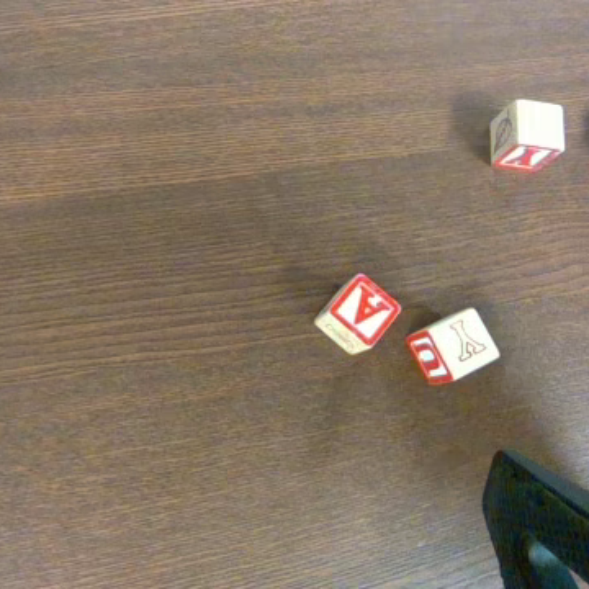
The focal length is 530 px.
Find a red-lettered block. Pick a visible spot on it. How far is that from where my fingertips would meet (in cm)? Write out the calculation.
Where the fingertips would meet: pixel (223, 483), depth ≈ 9.5 cm
Red-lettered block: pixel (360, 311), depth ≈ 28.0 cm
Ahead = object depth - fingertip depth = 28.0 - 9.5 = 18.5 cm
Right of the fingertips ≈ 7.0 cm
Down from the fingertips ≈ -2.5 cm
Distance = sqrt(ahead^2 + right^2 + down^2) = sqrt(18.5^2 + 7.0^2 + (-2.5)^2) = 19.9 cm
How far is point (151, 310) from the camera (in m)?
0.302
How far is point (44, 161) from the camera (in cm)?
31.8
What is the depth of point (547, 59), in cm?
37.0
